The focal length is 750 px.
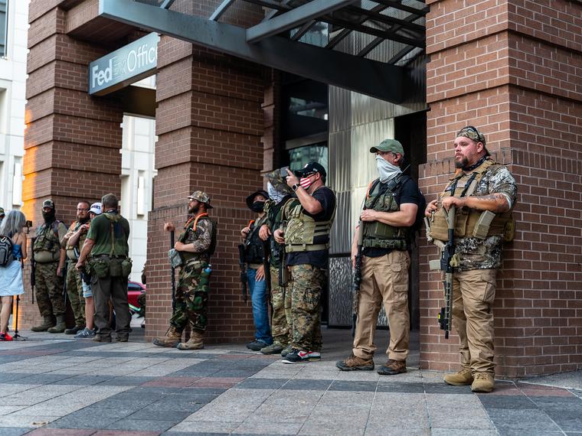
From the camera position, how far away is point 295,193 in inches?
334

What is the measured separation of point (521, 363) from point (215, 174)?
18.7 feet

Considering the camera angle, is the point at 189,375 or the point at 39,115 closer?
the point at 189,375

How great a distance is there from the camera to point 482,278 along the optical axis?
603cm

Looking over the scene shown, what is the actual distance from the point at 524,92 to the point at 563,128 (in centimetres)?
68

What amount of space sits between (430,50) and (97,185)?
891 cm

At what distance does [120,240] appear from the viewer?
1092 cm

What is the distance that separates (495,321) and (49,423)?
3810 mm

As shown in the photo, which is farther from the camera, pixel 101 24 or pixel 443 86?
pixel 101 24

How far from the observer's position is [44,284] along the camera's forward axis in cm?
1344

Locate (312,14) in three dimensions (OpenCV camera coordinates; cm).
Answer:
(26, -252, 928)

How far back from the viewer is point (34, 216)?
14.7m

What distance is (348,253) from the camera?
13597 millimetres

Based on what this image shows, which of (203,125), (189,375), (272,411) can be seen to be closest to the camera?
(272,411)

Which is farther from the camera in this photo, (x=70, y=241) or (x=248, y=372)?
(x=70, y=241)

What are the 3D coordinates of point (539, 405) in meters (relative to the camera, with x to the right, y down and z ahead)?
(1.72, 1.30, 5.21)

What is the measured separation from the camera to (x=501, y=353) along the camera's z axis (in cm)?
649

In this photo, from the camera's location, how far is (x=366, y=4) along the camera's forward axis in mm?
11082

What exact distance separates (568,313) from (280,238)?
3.16 m

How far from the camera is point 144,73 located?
41.7ft

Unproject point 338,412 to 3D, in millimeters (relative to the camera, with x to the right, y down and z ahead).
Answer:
(310, 1281, 4948)

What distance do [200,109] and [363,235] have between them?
4.61 meters

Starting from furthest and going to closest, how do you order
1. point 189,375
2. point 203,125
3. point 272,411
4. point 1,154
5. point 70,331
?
point 1,154
point 70,331
point 203,125
point 189,375
point 272,411
